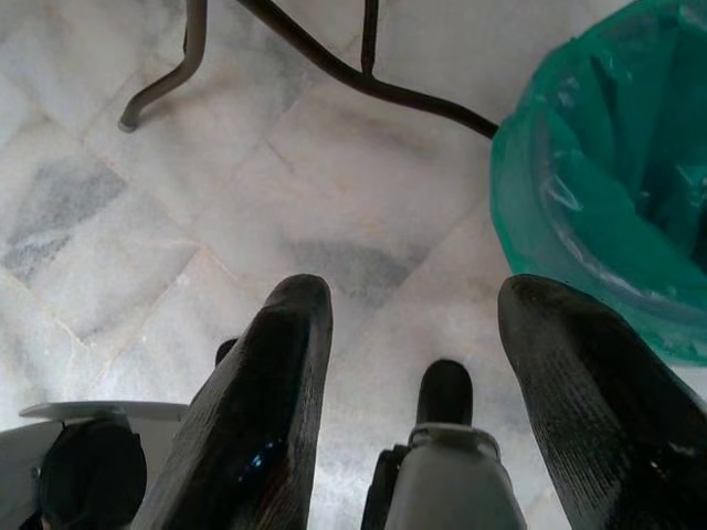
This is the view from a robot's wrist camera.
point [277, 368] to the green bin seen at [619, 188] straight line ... 38.8 cm
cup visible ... no
